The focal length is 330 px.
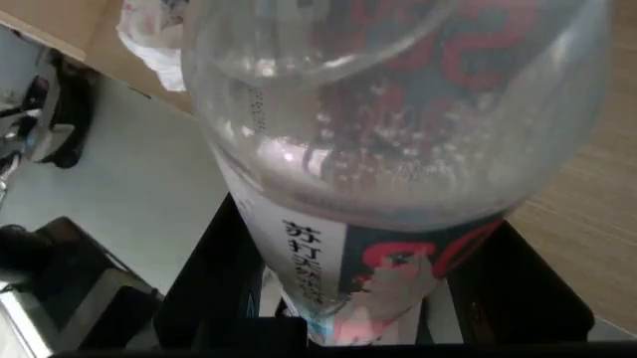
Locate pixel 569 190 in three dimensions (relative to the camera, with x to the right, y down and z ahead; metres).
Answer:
(0.255, 0.013, 0.326)

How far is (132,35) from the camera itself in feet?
1.966

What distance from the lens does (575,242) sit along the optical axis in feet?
1.047

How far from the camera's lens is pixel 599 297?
0.306 m

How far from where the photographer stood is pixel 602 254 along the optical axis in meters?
0.309

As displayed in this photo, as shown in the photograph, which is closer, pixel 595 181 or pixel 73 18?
pixel 595 181

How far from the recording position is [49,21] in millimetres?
742

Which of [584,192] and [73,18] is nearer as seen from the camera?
[584,192]

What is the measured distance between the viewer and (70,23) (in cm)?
77.3

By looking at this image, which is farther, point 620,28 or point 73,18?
point 73,18

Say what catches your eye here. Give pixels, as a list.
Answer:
- bottle [398, 159]

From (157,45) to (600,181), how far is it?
0.695 meters

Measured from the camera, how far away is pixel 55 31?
0.759m

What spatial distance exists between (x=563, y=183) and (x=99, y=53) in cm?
94.9

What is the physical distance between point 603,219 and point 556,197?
42mm

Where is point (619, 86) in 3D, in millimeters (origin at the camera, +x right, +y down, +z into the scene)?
(301, -92, 323)

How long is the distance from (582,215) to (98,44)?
99.7cm

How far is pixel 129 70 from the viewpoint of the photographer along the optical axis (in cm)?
69.6
